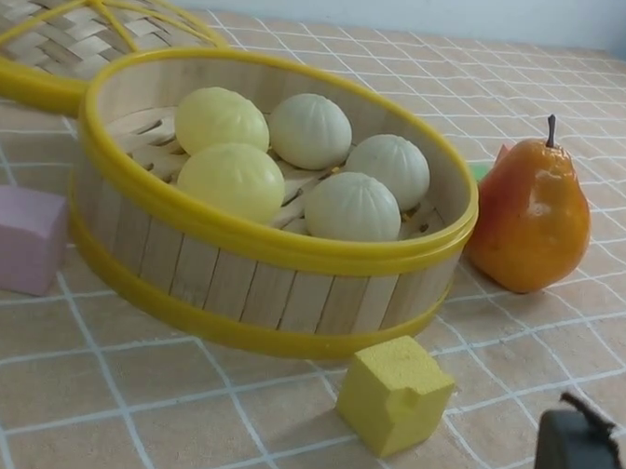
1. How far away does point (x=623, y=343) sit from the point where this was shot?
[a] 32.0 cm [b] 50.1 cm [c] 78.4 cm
b
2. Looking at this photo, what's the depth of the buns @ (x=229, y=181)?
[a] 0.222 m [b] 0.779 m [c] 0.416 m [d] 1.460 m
c
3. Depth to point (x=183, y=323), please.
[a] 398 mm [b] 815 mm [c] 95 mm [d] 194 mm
a
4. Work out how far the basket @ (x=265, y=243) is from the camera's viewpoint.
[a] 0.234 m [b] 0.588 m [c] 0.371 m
c
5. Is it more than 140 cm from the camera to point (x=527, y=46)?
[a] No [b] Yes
a
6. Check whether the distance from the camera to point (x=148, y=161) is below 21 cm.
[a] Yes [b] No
b
